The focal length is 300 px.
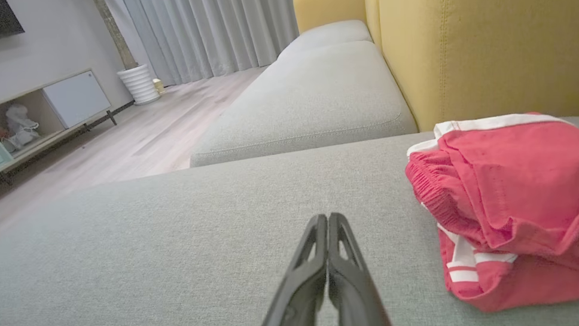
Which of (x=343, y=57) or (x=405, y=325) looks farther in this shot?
(x=343, y=57)

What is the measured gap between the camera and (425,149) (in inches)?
10.13

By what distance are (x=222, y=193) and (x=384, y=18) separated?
1096 mm

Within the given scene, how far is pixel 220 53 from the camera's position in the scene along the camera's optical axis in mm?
3947

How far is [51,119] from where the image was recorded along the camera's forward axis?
2440mm

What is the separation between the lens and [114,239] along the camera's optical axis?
393 mm

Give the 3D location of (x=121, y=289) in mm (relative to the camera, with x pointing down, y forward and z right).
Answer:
(130, 307, -173)

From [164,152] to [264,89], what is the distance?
45.07 inches

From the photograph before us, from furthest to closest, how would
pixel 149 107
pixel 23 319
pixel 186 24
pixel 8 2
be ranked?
1. pixel 186 24
2. pixel 149 107
3. pixel 8 2
4. pixel 23 319

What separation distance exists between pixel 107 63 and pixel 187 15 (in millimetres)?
1078

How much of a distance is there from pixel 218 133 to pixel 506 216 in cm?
69.0

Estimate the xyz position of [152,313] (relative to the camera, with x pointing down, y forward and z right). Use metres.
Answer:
(0.138, 0.268, -0.125)

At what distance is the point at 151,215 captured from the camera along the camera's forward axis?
0.423m

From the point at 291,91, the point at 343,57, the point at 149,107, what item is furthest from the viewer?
the point at 149,107

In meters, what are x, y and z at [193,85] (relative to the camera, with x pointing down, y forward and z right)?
(-0.913, 3.831, -1.139)

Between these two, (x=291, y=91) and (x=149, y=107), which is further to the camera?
(x=149, y=107)

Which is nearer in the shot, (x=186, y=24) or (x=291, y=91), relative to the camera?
(x=291, y=91)

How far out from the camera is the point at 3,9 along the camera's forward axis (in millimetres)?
2446

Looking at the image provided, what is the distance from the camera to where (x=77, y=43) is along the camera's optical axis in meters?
3.098

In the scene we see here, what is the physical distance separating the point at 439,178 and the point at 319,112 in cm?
51.5

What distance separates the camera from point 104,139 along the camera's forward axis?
2.549 meters

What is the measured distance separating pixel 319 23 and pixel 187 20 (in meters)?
1.879

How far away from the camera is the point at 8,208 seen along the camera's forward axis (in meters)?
1.759
